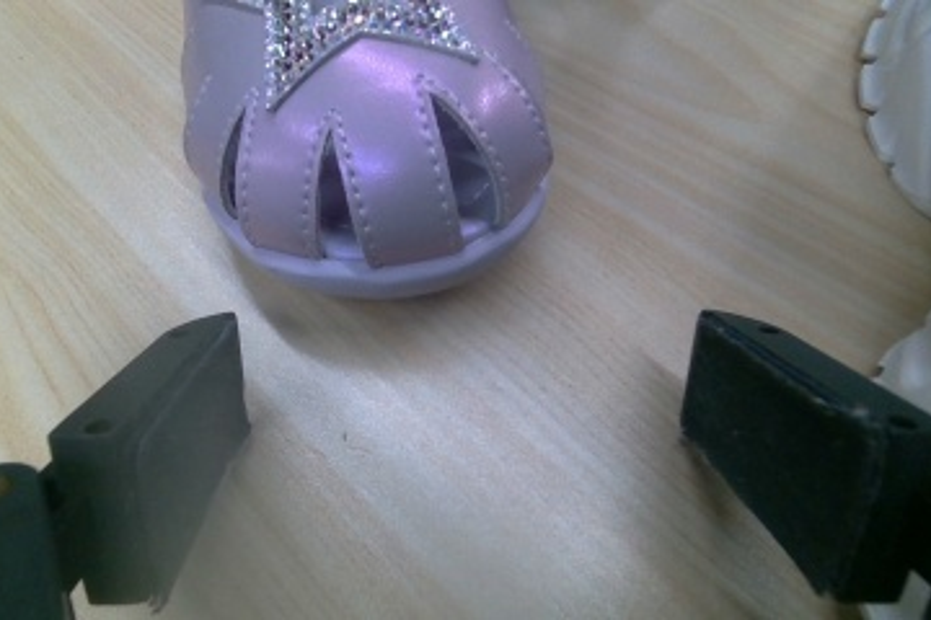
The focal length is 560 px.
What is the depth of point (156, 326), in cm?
11.3
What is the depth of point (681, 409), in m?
0.102
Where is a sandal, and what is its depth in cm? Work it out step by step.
Pixel: (368, 151)
Edges: (187, 149), (549, 149)
Size in pixels = 549 − 187 = 362 px
Physical size ≈ 6.0 cm
Depth = focal length × physical size / size in pixels = 560 × 6.0 / 362 = 9.3 cm
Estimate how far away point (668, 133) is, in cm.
13.7
